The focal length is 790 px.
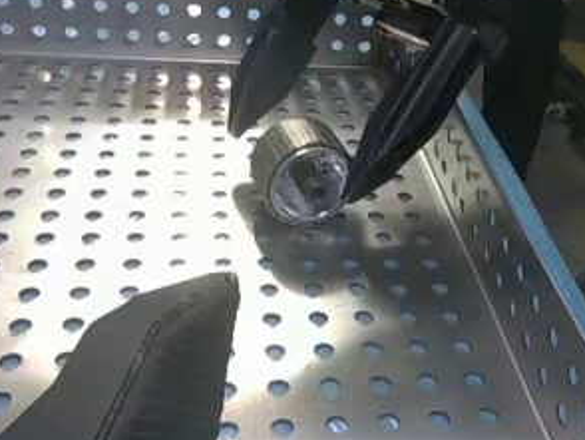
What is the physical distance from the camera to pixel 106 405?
7.2 centimetres

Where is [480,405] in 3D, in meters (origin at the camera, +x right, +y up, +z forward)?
(0.054, -0.053, 0.218)

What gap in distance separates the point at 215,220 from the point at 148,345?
0.697 feet

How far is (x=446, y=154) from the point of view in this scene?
0.318 metres

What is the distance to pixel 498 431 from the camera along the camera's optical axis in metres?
0.210

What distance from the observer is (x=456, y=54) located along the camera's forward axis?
0.878 ft

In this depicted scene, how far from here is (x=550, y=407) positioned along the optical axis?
21.2cm

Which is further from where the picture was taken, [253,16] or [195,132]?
[253,16]

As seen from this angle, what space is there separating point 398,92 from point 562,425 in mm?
129

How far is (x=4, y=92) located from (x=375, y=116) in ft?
0.594

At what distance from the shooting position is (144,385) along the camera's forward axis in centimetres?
7.5

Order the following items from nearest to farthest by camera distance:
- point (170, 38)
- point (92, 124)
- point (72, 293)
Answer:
point (72, 293) → point (92, 124) → point (170, 38)

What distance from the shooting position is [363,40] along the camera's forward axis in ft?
1.337

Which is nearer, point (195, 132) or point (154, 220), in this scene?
point (154, 220)

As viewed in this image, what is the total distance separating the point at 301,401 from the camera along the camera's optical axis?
0.219 meters

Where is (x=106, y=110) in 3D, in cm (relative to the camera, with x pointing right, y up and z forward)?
(-8.1, 4.8, 35.6)

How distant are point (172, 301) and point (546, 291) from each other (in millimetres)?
165

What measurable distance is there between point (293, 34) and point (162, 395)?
26.7 centimetres

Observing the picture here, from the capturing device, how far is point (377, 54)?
1.344 ft

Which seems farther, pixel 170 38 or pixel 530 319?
pixel 170 38

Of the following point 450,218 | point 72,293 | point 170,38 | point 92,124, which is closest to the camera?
point 72,293

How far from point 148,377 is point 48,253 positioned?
0.206 meters

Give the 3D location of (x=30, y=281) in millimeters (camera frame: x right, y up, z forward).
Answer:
(-82, -20, 260)
